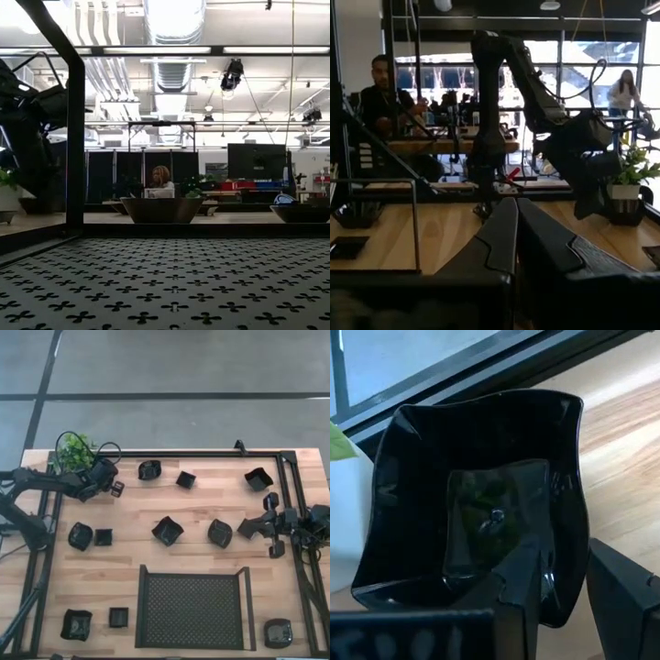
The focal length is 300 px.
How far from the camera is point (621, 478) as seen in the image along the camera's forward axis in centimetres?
13.0

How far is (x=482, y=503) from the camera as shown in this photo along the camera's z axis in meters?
0.149

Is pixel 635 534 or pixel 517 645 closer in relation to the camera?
pixel 517 645

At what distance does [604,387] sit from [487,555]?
104 millimetres

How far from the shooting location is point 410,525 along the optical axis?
0.460 ft

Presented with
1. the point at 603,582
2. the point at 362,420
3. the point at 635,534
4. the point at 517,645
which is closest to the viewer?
the point at 517,645

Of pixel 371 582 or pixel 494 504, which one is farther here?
pixel 494 504

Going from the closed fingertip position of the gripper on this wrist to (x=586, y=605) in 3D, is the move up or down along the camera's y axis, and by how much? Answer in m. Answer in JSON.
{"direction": "down", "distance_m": 0.026}

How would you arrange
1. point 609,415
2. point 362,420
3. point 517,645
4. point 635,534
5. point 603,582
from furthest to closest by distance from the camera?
1. point 362,420
2. point 609,415
3. point 635,534
4. point 603,582
5. point 517,645

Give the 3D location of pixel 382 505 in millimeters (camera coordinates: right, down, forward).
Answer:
(-47, 4, 132)

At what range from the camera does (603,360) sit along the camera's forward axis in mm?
155

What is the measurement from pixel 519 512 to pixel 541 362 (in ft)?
0.271

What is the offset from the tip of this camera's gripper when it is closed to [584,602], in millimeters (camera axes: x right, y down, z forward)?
(11, 25, 13)

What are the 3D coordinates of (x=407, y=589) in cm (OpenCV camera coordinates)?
(-3.6, 3.9, 12.9)

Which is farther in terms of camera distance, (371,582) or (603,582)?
(371,582)

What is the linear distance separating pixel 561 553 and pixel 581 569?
1.8cm

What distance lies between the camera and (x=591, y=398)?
0.150 meters

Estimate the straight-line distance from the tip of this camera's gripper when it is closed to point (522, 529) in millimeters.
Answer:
33

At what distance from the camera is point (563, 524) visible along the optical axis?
11.9 centimetres

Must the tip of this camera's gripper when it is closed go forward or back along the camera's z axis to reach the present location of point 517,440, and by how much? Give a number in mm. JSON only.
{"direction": "forward", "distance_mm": 31}

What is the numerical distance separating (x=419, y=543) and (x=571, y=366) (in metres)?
0.122

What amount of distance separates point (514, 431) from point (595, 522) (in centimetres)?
5.5

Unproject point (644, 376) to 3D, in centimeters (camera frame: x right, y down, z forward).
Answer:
(7.6, -6.1, 14.2)

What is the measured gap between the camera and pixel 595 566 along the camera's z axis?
0.281ft

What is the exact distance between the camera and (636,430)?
0.441 ft

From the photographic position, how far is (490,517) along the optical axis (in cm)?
14.5

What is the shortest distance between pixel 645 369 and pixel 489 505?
4.20 inches
